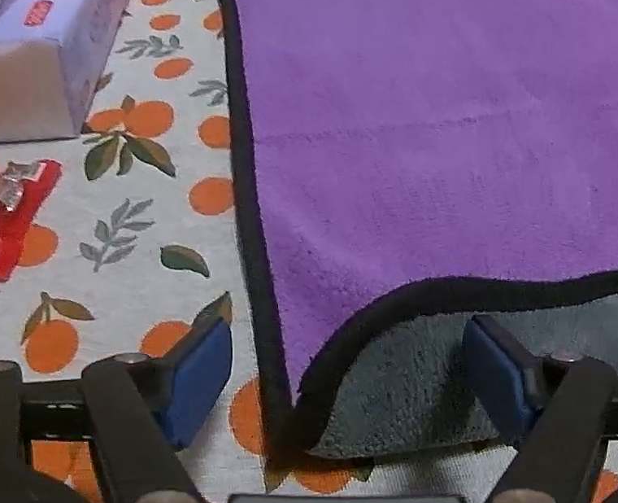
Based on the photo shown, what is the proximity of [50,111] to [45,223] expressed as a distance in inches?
2.18

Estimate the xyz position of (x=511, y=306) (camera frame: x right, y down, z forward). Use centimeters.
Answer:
(6.2, 1.8, 17.9)

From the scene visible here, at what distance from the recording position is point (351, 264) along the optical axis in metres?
0.219

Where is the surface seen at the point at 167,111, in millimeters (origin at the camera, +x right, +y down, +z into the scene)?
(-69, -66, 281)

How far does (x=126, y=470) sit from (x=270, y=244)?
0.157 m

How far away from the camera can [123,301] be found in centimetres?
21.4

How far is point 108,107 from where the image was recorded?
0.935 ft

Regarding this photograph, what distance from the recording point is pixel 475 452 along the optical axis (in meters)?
0.178

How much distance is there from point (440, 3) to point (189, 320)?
0.256 meters

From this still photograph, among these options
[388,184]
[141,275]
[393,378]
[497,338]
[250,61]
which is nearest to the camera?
[497,338]

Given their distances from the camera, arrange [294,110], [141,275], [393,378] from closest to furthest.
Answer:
[393,378] → [141,275] → [294,110]

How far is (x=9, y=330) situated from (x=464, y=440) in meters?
0.163

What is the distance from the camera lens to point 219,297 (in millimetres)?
216

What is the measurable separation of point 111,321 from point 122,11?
0.707ft

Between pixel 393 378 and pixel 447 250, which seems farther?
pixel 447 250

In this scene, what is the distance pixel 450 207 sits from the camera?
0.239m

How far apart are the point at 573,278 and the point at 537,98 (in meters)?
0.124

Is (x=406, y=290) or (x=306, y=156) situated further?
(x=306, y=156)

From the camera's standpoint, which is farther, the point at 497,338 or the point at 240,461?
the point at 240,461

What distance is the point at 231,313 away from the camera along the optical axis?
0.211m

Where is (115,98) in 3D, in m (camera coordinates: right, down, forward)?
(-0.100, -0.076, 0.290)

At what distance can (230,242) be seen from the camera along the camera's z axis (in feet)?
0.763

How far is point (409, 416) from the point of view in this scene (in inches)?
6.41
